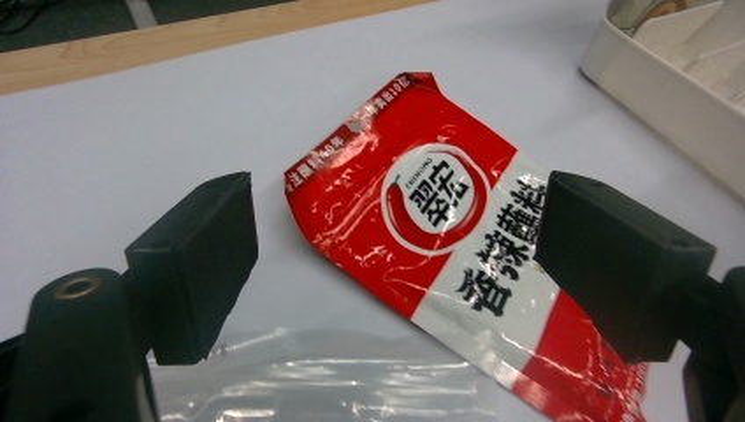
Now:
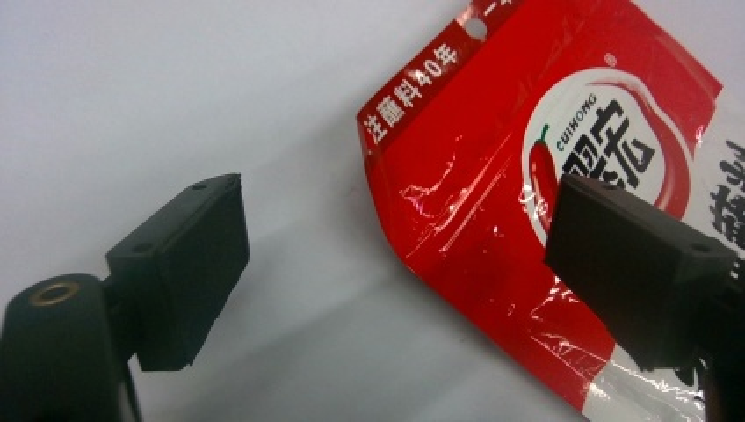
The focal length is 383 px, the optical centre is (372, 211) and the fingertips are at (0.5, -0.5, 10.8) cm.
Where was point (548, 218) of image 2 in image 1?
[397, 222]
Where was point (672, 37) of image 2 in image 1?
[483, 125]
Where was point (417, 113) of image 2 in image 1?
[319, 172]
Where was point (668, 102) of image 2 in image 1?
[479, 160]
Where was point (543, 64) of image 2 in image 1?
[397, 143]
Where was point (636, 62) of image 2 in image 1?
[459, 139]
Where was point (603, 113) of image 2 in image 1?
[437, 167]
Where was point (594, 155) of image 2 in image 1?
[430, 190]
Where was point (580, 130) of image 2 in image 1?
[422, 177]
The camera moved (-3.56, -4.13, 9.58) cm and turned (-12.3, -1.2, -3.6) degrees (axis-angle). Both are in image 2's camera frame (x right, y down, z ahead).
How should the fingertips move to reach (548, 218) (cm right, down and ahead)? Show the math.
Same point in image 1: (397, 222)
Lens distortion: small
With the camera's turn undone = (397, 222) rotated by (12.3, 1.2, 3.6) degrees = (407, 141)
Parallax in x = 407 − 548 = -141 px
Pixels from centre = 407 − 372 = 35 px
Depth = (focal length × move right − pixels from centre × move ahead) ÷ parallax = (383 × (-3.56) − 35 × 9.58) ÷ (-141) = (-1363.48 − 335.3) ÷ (-141) = -1698.78 ÷ (-141) = 12.0 cm
Right of the camera = (x − centre x) × depth ÷ focal length = (548 − 372) × 12.0 ÷ 383 = 5.5 cm
Down from the camera = (y − centre y) × depth ÷ focal length = (218 − 211) × 12.0 ÷ 383 = 0.2 cm
From the fingertips = (right, down, depth) − fingertips = (5.5, 0.2, 12.0) − (0.5, -0.5, 10.8) = (5.0, 0.7, 1.2) cm
Between the fingers? no
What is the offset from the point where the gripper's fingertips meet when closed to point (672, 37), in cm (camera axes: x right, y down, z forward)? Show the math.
Same point in image 1: (483, 125)
Lens distortion: small
With the camera's turn undone = (483, 125) rotated by (12.3, 1.2, 3.6) degrees = (509, 40)
Parallax in x = 509 − 672 = -163 px
Pixels from centre = 509 − 372 = 137 px
Depth = (focal length × move right − pixels from centre × move ahead) ÷ parallax = (383 × (-3.56) − 137 × 9.58) ÷ (-163) = (-1363.48 − 1312.46) ÷ (-163) = -2675.94 ÷ (-163) = 16.4 cm
Right of the camera ≈ 13.0 cm
Down from the camera ≈ -7.5 cm
From the fingertips = (right, down, depth) − fingertips = (13.0, -7.5, 16.4) − (0.5, -0.5, 10.8) = (12.5, -7.0, 5.6) cm
Between the fingers? no
